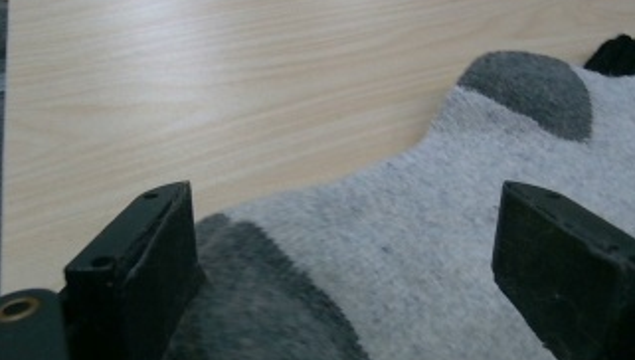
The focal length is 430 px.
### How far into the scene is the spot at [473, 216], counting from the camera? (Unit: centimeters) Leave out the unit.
15.9

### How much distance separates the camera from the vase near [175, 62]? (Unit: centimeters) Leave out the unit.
can't see any vase

